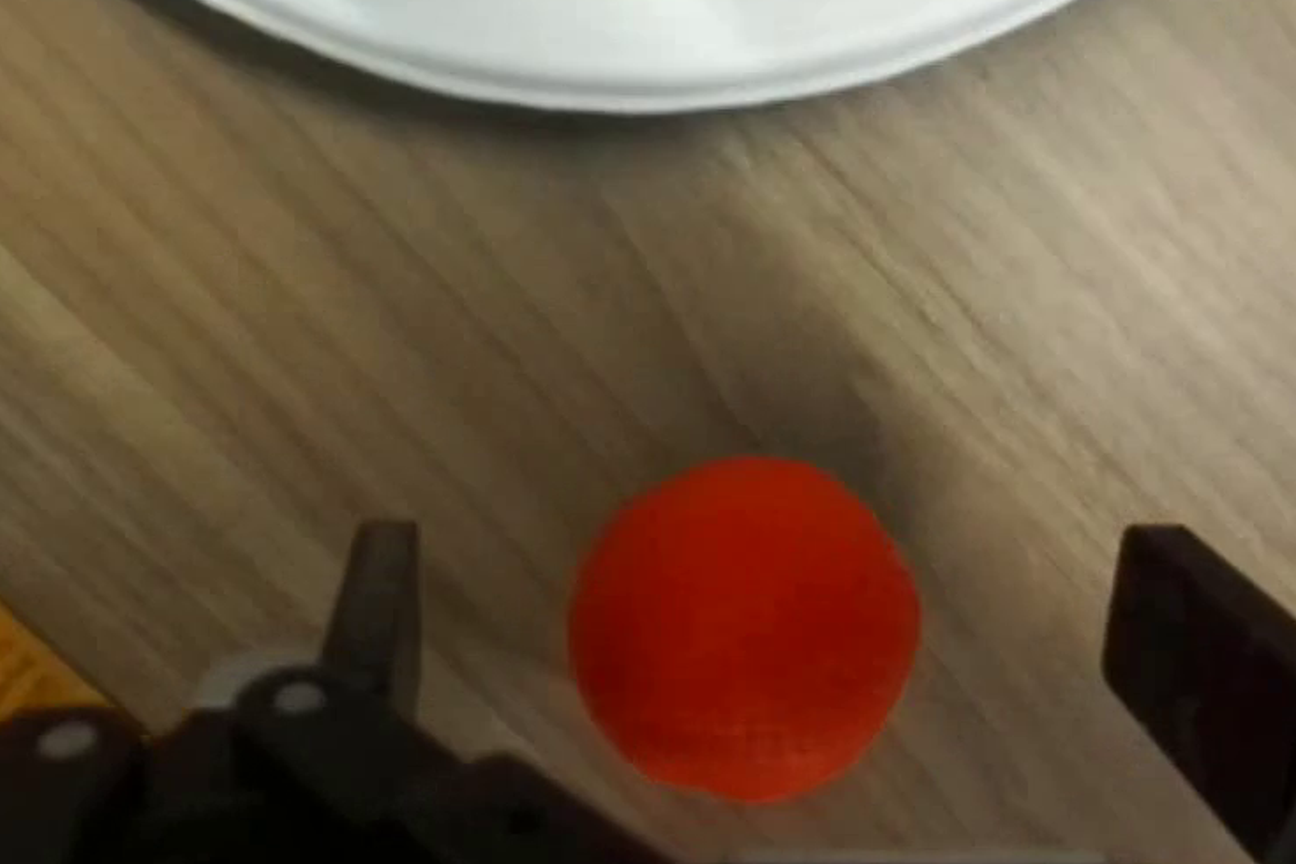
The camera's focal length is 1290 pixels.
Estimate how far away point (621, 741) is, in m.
0.159
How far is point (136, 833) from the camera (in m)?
0.106
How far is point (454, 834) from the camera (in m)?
0.089
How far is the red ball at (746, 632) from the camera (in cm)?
15.9
